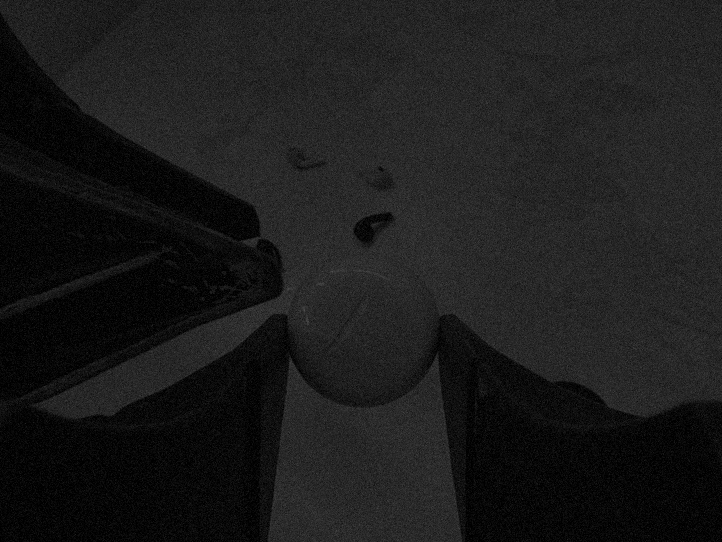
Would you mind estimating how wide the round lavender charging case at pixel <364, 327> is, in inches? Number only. 1.8
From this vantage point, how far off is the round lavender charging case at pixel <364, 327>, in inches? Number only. 5.2
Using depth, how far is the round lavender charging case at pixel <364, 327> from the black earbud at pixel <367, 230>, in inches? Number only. 8.3
